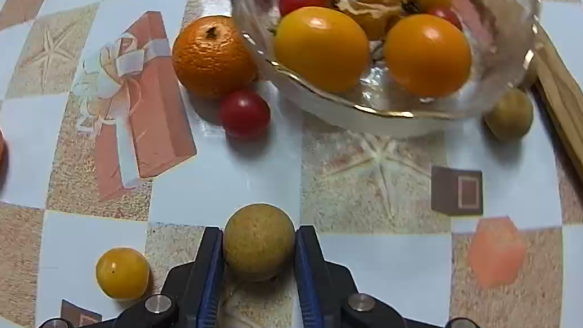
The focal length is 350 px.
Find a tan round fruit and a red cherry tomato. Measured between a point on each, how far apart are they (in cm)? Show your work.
Tan round fruit: pixel (258, 240), depth ≈ 10.9 cm
Red cherry tomato: pixel (245, 114), depth ≈ 13.4 cm
Difference in the image plane ≈ 4.4 cm
Depth difference = 13.4 − 10.9 = 2.5 cm
Total distance = √(difference in the image plane² + depth difference²) = √(4.4² + 2.5²) = 5.1 cm
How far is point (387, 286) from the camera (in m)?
0.12
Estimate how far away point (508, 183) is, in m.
0.12
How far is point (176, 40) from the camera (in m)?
0.14
